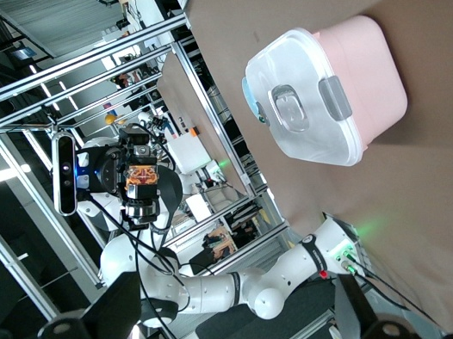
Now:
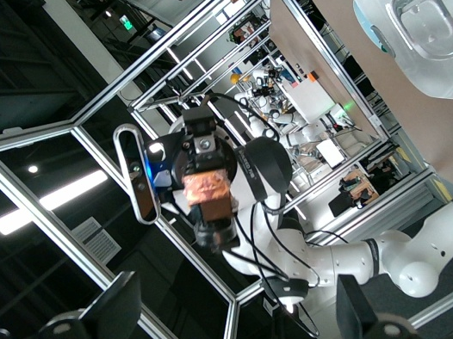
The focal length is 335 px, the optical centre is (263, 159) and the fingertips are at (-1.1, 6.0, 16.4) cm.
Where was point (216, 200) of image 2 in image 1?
[147, 185]
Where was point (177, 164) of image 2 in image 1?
[104, 169]
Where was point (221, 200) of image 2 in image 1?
[150, 186]
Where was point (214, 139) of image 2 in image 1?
[148, 148]
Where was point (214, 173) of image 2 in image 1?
[149, 167]
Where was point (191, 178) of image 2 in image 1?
[134, 168]
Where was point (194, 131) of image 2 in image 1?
[134, 141]
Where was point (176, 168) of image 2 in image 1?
[102, 171]
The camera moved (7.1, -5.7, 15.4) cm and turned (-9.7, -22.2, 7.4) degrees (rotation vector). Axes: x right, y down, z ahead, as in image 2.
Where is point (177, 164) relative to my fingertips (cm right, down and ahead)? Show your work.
Match in image 1: (104, 169)
Lens distortion: small
Corrected for the turn = (104, 169) rotated by (9.7, 22.2, -7.4) degrees = (243, 124)
Shift in x = 243 − 177 = 66 px
Pixels from centre = 243 − 263 = -20 px
Depth = (focal length × move right − pixels from centre × move ahead) ÷ shift = (335 × 7.1 − (-20) × 15.4) ÷ 66 = (2378.5 − (-308)) ÷ 66 = 2686.5 ÷ 66 = 40.7 cm
Right of the camera = (x − centre x) × depth ÷ focal length = (177 − 263) × 40.7 ÷ 335 = -10.4 cm
Down from the camera = (y − centre y) × depth ÷ focal length = (164 − 159) × 40.7 ÷ 335 = 0.6 cm
From the fingertips = (right, down, depth) − fingertips = (-10.4, 0.6, 40.7) − (-1.1, 6.0, 16.4) = (-9.3, -5.4, 24.3) cm
Would the fingertips close on that exact spot? no
